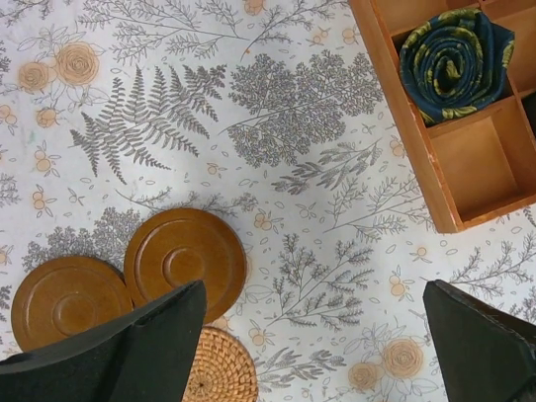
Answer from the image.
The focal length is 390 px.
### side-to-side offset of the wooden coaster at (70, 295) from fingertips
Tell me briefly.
Looks like 22.3 cm left.

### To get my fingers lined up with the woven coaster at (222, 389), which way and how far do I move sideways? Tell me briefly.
Maybe 8.7 cm left.

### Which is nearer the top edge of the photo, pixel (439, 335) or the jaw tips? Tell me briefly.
The jaw tips are closer to the top edge than pixel (439, 335).

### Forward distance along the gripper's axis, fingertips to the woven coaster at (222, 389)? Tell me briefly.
Around 4.1 cm forward.

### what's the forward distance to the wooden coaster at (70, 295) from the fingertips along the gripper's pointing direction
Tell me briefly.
About 10.3 cm.

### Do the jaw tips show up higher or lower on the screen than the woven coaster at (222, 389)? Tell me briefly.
In the photo, the jaw tips appear higher than the woven coaster at (222, 389).

